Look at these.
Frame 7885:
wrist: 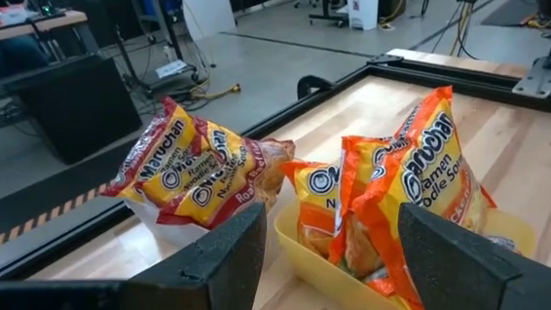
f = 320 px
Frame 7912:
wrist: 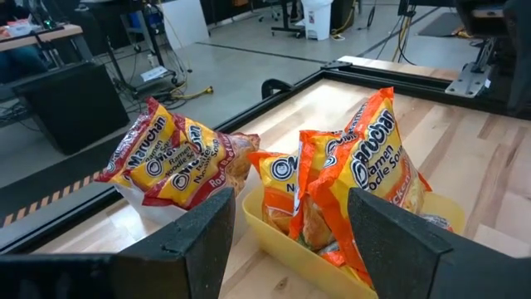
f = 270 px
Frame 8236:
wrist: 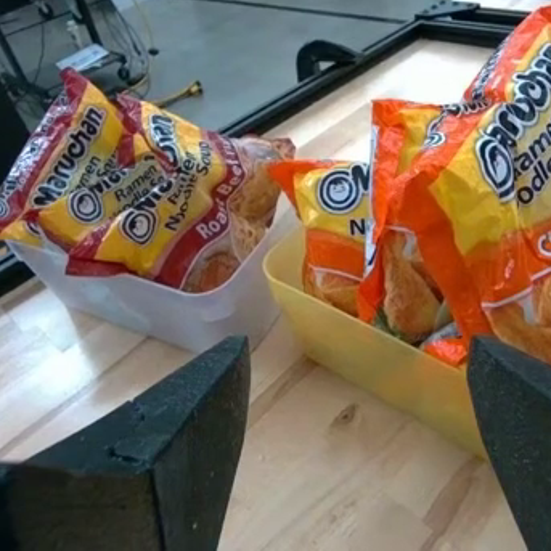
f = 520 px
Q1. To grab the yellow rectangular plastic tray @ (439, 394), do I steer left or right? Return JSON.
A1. {"result": "right"}

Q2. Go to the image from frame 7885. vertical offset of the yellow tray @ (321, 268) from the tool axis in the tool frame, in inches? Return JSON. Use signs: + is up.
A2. {"up_in": -4.4}

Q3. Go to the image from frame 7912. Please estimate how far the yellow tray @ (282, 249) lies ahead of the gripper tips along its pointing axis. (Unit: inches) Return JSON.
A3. {"result_in": 4.7}

